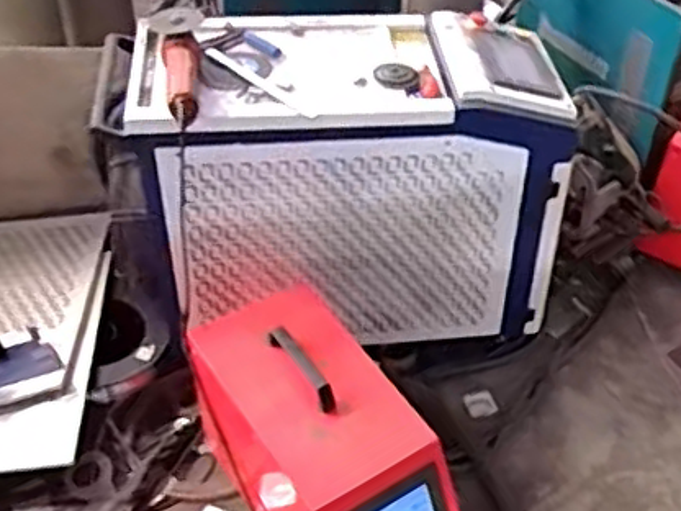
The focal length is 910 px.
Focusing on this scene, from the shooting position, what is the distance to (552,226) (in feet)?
6.32

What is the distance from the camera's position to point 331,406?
1.57m

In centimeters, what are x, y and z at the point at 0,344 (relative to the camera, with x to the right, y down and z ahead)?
(-69.2, 18.3, 195.1)

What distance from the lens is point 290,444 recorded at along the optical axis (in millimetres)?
1593

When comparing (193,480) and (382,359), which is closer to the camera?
(193,480)

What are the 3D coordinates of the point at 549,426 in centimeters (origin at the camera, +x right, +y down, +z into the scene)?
(46.2, 38.0, 198.7)

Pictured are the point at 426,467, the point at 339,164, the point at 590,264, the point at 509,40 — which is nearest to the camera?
the point at 426,467

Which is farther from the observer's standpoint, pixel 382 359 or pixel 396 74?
pixel 382 359

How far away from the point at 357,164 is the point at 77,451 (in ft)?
2.63

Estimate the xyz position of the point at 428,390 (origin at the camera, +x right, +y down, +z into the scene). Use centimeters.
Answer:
(20.0, 30.8, 206.8)

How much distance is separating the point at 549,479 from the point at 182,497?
0.74 metres

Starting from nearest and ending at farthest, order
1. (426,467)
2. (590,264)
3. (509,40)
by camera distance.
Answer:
(426,467) → (509,40) → (590,264)

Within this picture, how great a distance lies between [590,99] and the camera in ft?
7.46

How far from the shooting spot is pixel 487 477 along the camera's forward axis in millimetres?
1876

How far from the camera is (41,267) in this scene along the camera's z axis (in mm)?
2141

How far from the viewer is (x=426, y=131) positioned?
1715 mm

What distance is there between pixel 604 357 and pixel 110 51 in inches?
50.92

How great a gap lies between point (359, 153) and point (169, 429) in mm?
708

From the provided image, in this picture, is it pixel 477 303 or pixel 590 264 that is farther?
pixel 590 264

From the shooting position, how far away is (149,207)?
1846mm

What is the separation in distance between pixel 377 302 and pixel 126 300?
0.54 metres

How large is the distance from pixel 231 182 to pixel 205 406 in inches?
20.35

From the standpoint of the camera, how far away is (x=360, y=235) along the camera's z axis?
6.107 feet
